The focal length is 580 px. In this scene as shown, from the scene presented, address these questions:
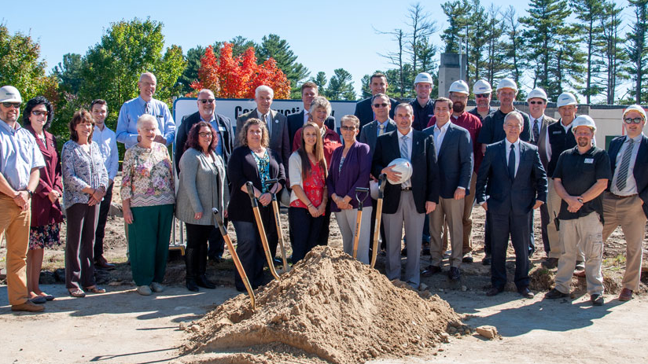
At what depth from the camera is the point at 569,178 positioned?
6.61m

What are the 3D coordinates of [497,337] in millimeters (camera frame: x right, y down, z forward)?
(1579, 1418, 5315)

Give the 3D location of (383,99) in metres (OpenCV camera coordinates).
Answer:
(0.75, -1.05, 7.42)

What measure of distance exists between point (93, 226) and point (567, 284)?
5.61 meters

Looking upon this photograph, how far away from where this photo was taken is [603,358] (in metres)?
4.81

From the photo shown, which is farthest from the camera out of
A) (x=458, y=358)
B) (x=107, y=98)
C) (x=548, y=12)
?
(x=548, y=12)

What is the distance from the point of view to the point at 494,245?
698 cm

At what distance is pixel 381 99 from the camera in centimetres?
743

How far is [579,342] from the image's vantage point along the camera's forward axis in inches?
205

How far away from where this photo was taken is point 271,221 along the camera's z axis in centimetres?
708

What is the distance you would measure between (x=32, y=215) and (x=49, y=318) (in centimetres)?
119

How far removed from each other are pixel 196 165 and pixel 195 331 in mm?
2145

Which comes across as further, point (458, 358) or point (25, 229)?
point (25, 229)

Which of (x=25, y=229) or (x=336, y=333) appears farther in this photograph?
(x=25, y=229)

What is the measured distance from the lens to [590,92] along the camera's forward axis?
51196mm

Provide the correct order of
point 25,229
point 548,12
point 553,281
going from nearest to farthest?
1. point 25,229
2. point 553,281
3. point 548,12

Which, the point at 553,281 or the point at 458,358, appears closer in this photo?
the point at 458,358

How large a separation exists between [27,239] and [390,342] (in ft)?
12.8

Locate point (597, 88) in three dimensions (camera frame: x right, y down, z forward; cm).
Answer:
(2403, -823, 5148)

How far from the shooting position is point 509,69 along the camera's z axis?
2106 inches

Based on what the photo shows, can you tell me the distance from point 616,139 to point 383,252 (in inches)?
132

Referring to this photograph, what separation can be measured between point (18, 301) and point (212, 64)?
34528 mm

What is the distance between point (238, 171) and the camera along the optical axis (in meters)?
6.71
